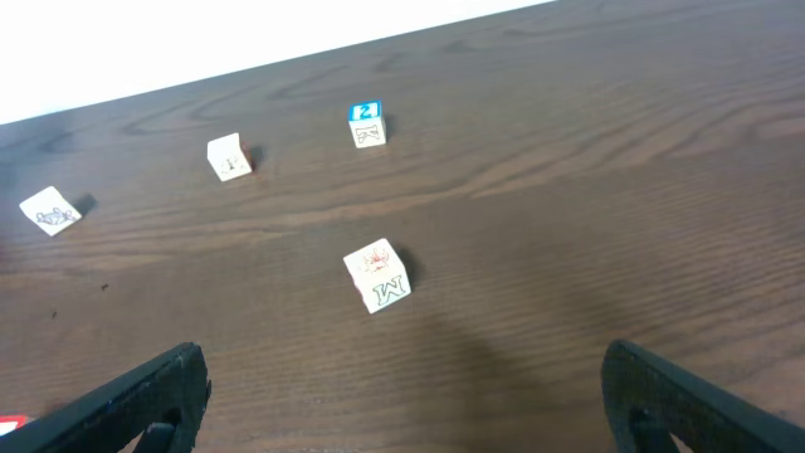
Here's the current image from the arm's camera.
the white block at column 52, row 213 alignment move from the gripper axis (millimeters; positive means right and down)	[-321, 74]
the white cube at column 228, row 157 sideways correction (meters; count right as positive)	-0.160
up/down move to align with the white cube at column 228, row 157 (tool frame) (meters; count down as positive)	0.029
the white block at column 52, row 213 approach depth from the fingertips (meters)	0.269
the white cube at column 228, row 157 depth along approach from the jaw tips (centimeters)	29.5
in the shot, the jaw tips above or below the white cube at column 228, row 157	below
